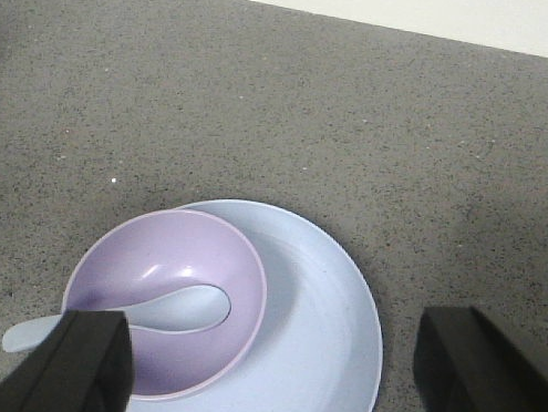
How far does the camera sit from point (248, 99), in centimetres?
Around 53.6 centimetres.

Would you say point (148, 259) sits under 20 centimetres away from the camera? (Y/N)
N.

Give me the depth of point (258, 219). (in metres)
Around 0.430 metres.

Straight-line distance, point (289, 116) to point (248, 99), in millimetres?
Around 47 millimetres.

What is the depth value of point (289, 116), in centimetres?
Around 52.1 centimetres.

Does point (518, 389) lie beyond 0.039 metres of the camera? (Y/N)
Y.

